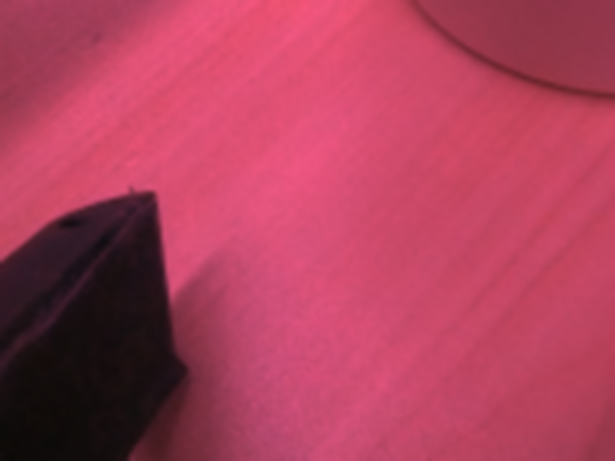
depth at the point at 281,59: 0.134 m
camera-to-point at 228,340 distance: 0.109 m
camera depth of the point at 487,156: 0.123 m
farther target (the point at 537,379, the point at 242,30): the point at 242,30
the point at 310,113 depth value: 0.129 m
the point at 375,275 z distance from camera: 0.116 m
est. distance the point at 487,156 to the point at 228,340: 0.049 m
